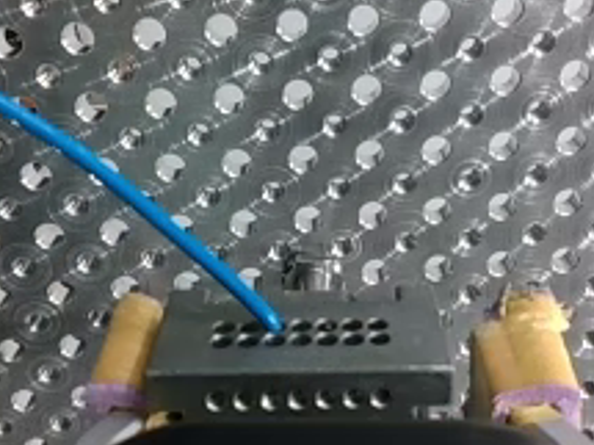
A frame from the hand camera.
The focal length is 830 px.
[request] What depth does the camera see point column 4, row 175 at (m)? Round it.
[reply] 0.25 metres
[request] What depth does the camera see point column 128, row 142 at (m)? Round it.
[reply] 0.25 metres
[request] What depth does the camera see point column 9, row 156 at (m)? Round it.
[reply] 0.25 metres
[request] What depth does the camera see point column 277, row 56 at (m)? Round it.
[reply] 0.23 metres
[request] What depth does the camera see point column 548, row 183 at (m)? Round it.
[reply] 0.25 metres
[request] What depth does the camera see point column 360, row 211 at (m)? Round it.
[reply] 0.25 metres
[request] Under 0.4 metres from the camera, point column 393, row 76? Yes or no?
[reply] Yes
